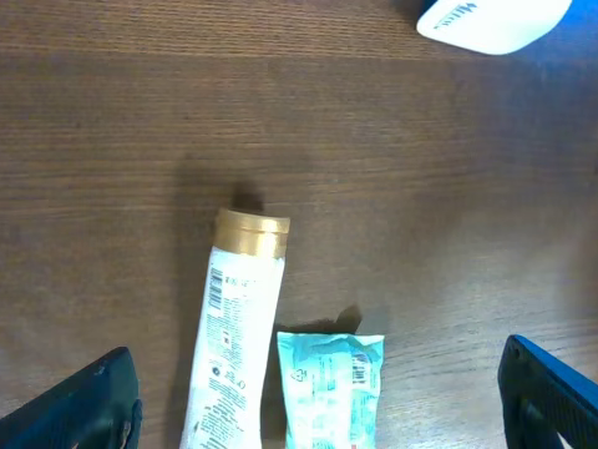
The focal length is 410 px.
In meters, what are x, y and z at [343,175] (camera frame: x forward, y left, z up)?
(0.309, -0.034, 0.038)

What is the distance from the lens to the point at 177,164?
281mm

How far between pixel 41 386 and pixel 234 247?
16.8 centimetres

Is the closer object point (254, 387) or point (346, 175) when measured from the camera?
point (254, 387)

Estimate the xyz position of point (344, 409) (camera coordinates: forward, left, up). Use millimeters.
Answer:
(297, -34, -137)

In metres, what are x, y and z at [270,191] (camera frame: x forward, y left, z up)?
(0.298, 0.020, 0.024)

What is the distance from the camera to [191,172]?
28.4 cm

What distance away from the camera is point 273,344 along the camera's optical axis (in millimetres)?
312

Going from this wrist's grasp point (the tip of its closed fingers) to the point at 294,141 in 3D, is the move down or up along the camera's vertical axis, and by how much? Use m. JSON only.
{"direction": "up", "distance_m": 0.095}

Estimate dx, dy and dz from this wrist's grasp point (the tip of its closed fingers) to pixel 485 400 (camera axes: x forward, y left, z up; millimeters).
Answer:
(-8, -39, -5)

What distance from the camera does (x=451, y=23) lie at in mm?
284

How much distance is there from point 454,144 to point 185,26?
22.2 centimetres

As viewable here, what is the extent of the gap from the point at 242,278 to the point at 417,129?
0.599 feet

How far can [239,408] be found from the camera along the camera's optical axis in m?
0.263

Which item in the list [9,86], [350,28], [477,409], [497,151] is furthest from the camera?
[477,409]

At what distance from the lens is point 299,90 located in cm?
29.4

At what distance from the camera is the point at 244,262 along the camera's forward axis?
0.830 ft

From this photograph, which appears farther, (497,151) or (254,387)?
(497,151)

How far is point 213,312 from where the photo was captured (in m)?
0.263

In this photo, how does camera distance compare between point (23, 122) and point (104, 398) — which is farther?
point (23, 122)

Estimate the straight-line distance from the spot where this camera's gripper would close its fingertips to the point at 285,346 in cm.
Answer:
21.5

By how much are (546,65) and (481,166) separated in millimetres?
106

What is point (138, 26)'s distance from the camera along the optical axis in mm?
265

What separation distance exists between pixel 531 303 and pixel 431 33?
25.4cm

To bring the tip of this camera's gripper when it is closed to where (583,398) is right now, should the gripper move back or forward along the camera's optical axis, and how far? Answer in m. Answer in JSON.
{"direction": "back", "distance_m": 0.033}

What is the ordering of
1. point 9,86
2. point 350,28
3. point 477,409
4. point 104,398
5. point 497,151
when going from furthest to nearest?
point 477,409 > point 497,151 > point 350,28 > point 9,86 > point 104,398

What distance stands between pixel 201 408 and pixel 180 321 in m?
0.062
